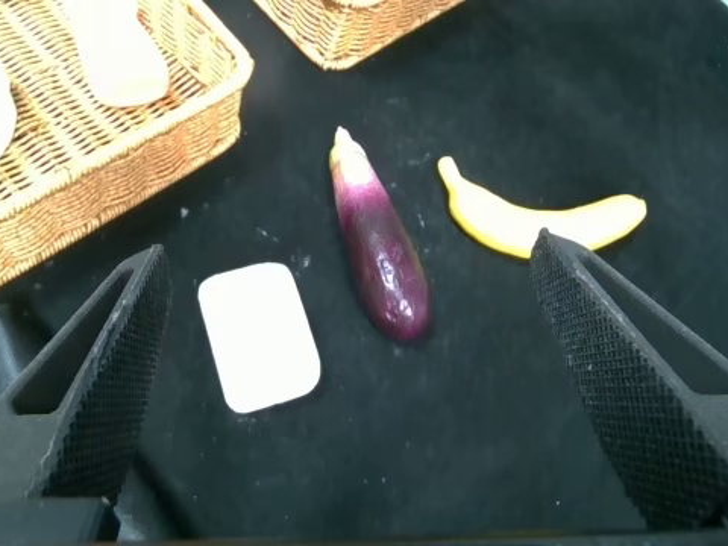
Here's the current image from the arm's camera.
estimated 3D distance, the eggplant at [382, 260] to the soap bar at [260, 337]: 9 centimetres
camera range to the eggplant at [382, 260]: 32 centimetres
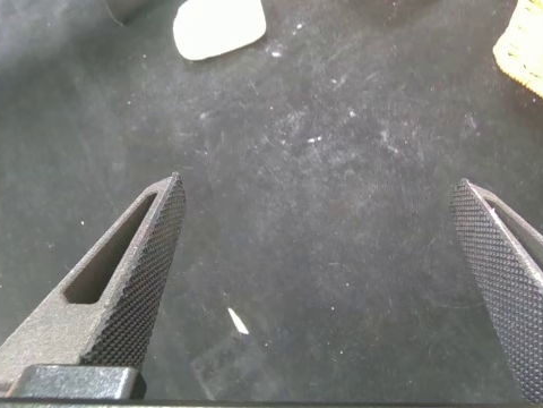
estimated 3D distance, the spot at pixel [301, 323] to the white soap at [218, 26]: 27 centimetres
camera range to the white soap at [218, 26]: 34 centimetres
